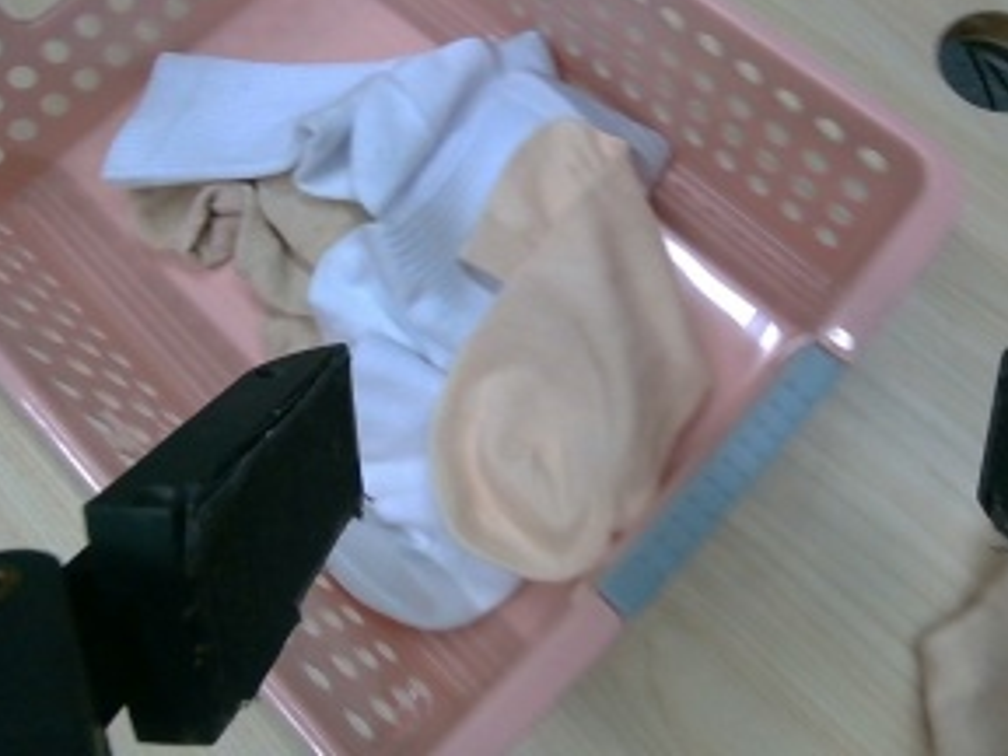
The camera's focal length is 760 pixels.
Direction in the image for moving the pink basket at pixel (x=806, y=204) to the beige sock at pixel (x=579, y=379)? Answer up or down. Answer: down
Where the beige sock is the reference, is the pink basket at pixel (x=806, y=204) right or left of it in the photo? Answer: right
Is the beige sock too wide to fit in the gripper, which opens to 20 centimeters? Yes or no? Answer: no
